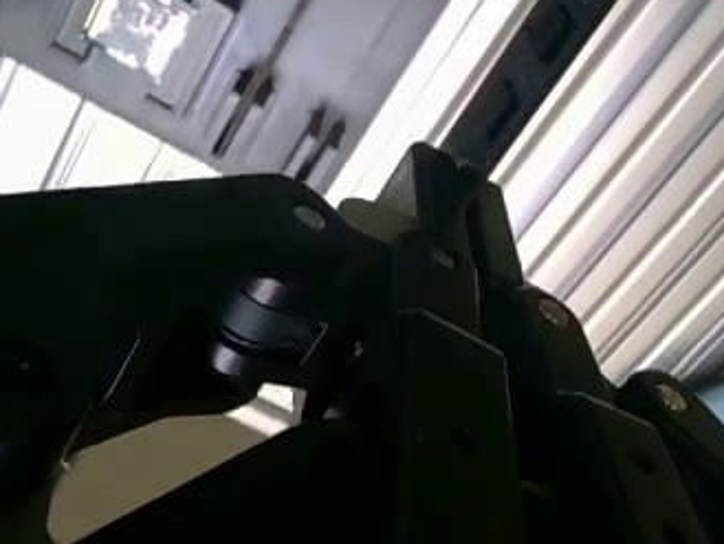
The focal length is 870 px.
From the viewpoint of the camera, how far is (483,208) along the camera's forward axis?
0.459 feet

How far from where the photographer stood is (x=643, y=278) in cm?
42.0

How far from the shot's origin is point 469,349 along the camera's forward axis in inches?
3.83

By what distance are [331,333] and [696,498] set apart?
4.8cm

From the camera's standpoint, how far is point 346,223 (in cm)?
11.7

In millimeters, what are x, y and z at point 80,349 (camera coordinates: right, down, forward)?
(-24, 7, 78)

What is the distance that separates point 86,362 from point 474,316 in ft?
0.161

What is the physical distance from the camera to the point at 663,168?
0.392 m

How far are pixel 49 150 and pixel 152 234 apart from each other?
0.342 metres

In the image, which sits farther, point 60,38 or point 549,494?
point 60,38

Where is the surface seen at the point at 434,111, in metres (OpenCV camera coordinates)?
(0.033, -0.072, 0.385)

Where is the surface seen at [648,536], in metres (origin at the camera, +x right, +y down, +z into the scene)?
(0.026, 0.024, 0.077)

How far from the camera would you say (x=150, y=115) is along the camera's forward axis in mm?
387

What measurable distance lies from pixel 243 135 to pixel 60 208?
27.8 centimetres

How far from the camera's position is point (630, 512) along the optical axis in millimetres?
80

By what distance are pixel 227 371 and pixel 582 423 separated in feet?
0.137

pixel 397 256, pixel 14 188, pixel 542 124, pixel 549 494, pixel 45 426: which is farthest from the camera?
pixel 14 188

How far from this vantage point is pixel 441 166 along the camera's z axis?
14.7cm

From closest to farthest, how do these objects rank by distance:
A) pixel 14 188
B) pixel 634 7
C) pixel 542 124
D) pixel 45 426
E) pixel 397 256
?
pixel 45 426 < pixel 397 256 < pixel 634 7 < pixel 542 124 < pixel 14 188

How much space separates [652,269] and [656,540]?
0.360 meters

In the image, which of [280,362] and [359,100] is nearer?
[280,362]

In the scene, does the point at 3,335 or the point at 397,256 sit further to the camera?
the point at 397,256

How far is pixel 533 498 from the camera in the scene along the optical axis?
0.291 ft
